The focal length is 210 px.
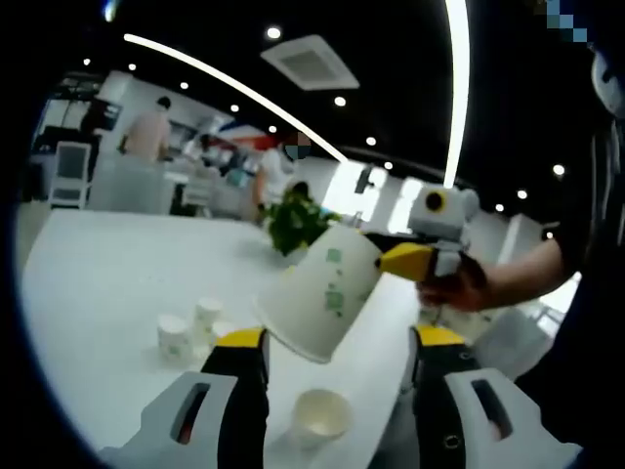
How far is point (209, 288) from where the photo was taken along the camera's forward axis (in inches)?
18.75

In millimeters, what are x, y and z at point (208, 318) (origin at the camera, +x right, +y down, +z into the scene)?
(-217, 134, 293)

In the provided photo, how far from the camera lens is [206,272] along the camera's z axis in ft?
1.797

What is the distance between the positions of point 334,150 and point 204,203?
4.033 m

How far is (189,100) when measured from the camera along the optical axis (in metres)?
3.056

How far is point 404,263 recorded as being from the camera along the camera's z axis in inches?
5.57

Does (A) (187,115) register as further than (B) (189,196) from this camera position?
Yes

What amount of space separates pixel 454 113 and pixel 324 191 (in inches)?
186.94

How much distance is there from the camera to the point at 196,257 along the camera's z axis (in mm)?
600

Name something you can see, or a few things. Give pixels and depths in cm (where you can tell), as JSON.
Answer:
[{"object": "upright cup", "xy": [321, 414], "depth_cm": 17.6}, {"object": "white table", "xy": [98, 283]}]

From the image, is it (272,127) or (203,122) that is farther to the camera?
(272,127)

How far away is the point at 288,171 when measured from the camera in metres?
1.622

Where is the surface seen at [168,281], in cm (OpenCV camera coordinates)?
(-43.1, 10.8, 40.5)

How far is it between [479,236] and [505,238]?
74.5 cm

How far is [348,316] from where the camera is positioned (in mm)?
127

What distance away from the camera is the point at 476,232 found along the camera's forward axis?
4336mm

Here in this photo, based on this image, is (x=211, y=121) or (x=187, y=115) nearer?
(x=187, y=115)

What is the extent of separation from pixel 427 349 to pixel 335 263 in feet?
0.243
